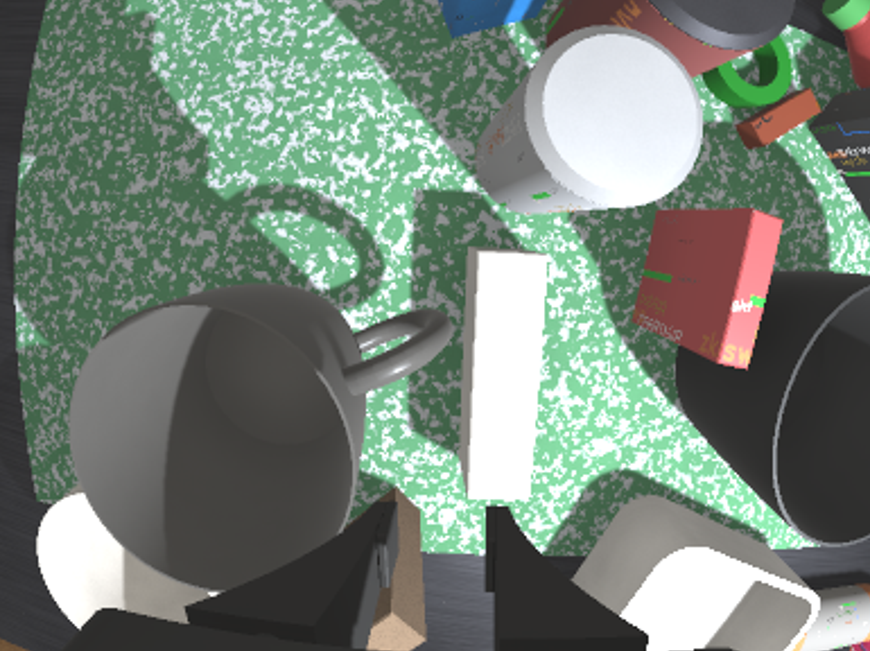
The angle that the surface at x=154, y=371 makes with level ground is 86°.
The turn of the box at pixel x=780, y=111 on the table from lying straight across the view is 34°.
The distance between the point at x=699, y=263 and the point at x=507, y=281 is 3.3 inches.
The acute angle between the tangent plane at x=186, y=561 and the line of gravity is 0°.
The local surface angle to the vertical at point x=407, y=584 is 0°.
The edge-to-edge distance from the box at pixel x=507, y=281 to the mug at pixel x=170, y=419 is 0.5 inches.
